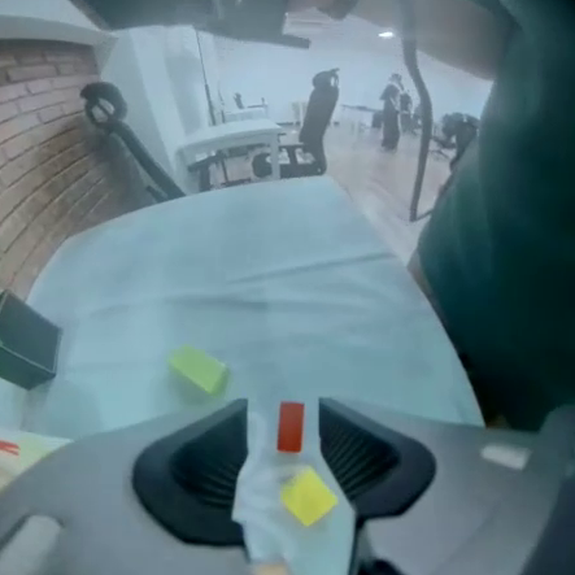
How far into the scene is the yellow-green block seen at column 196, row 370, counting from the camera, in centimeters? Approximately 18.2 centimeters.
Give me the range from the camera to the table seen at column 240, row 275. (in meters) 0.267 meters, roughly.
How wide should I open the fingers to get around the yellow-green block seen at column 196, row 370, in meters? That'd be about 0.033 meters.
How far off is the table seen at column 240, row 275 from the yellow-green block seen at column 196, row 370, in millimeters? roughly 139 millimeters
